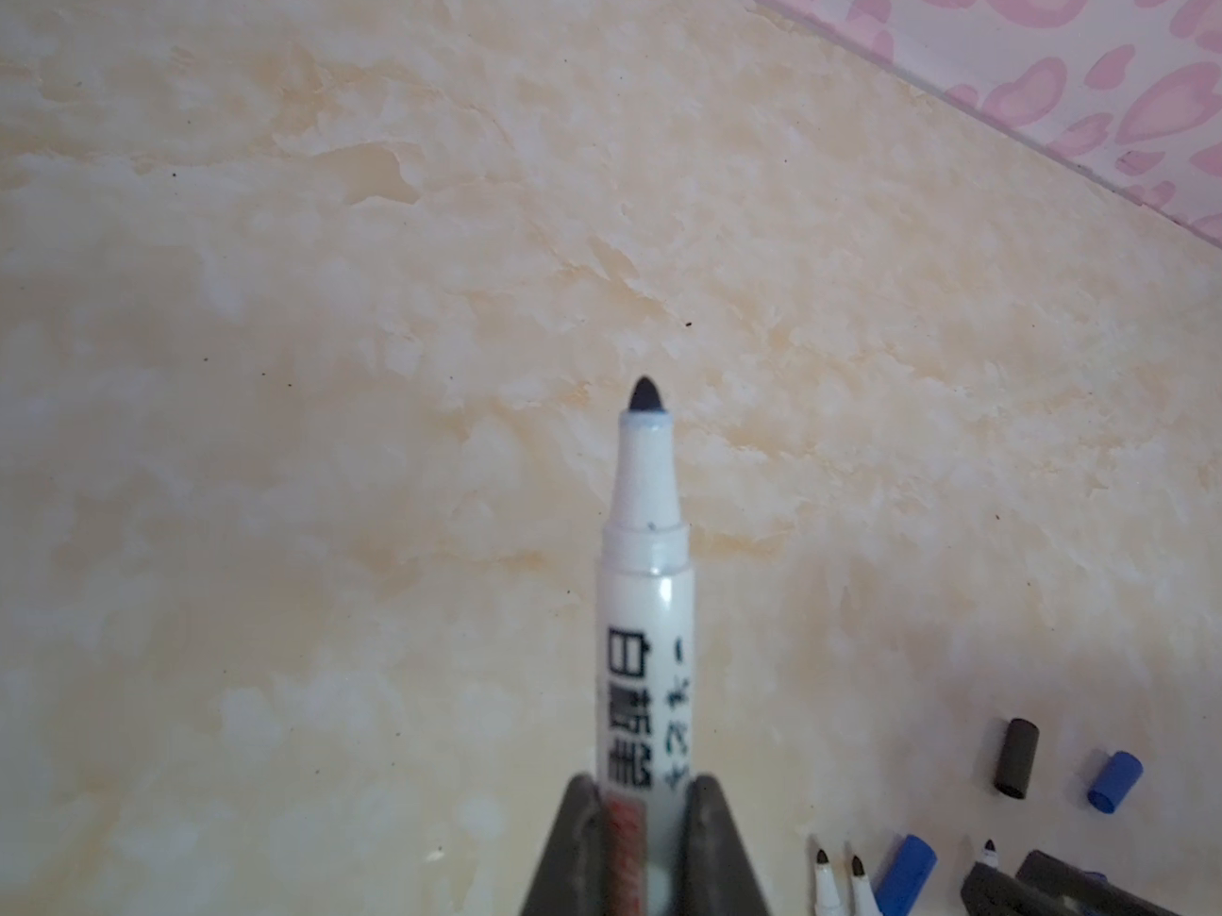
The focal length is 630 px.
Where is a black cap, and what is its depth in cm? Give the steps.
Pixel: (1024, 737)
Opposite edges: (1007, 795), (1026, 720)
Apparent span = sqrt((1026 - 1007)^2 + (795 - 720)^2) = 77 px
Actual span ≈ 3.6 cm
Distance from the camera = focal length * actual span / apparent span = 630 * 3.6 / 77 = 29.5 cm
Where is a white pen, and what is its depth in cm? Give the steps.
Pixel: (646, 572)
Opposite edges: (597, 697), (689, 698)
Apparent span = sqrt((689 - 597)^2 + (698 - 697)^2) = 92 px
Actual span ≈ 1.2 cm
Distance from the camera = focal length * actual span / apparent span = 630 * 1.2 / 92 = 8.2 cm
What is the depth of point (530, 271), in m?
0.29
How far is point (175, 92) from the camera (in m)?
0.25
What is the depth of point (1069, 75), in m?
0.51
